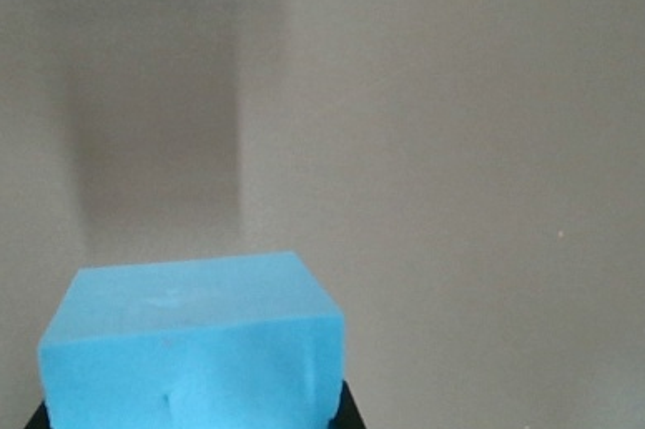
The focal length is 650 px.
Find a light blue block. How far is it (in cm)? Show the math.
Location: (192, 373)
Opposite edges: (50, 416), (331, 416)
Span in the image = 331 - 50 = 281 px
Actual span ≈ 5.7 cm
Distance = focal length * actual span / span in the image = 650 * 5.7 / 281 = 13.2 cm
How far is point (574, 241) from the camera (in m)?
0.30
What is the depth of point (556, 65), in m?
0.27
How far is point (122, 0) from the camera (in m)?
0.24
